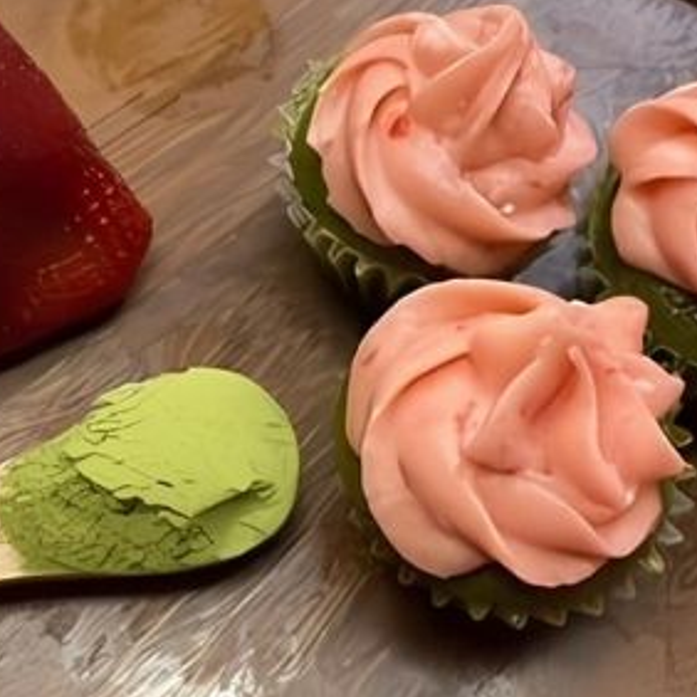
distance from the green powder mound located at (156,480) to the mini cupcake located at (512,448)?
A) 0.5 inches
B) 0.3 inches
C) 1.9 inches
D) 1.0 inches

C) 1.9 inches

Identify whichever of the green powder mound and the spot at pixel (107,38) lies farther from the camera.
A) the spot at pixel (107,38)
B) the green powder mound

A) the spot at pixel (107,38)

Depth of the mini cupcake located at (512,448) from the viewer?
A) 19.5 inches
B) 8.0 inches
C) 12.5 inches
D) 5.1 inches

C) 12.5 inches

